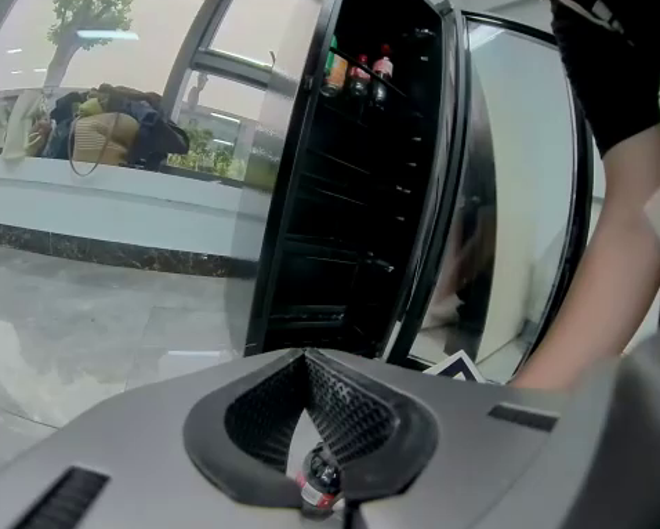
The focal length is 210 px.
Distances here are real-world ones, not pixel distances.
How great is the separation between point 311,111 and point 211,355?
0.535 m

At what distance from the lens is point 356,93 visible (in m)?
0.467

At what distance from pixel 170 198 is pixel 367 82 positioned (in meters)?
0.778

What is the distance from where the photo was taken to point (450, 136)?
422mm

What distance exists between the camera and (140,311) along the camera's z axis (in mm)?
442

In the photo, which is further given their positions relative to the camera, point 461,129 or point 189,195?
point 189,195

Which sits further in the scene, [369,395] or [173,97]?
[173,97]

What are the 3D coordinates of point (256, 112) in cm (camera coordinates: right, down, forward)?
(-38.2, -82.8, 92.2)

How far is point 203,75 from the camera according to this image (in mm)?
710

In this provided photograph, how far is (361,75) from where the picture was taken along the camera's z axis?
17.51 inches

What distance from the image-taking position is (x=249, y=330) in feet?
1.068

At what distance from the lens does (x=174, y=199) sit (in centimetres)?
63.8

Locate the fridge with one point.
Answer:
[343,206]

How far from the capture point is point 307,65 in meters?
0.255

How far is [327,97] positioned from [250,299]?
523 mm

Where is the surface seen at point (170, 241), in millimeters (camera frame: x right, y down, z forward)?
(-621, -87, 674)

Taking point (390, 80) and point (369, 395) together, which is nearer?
point (369, 395)

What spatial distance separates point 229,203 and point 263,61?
2.821ft
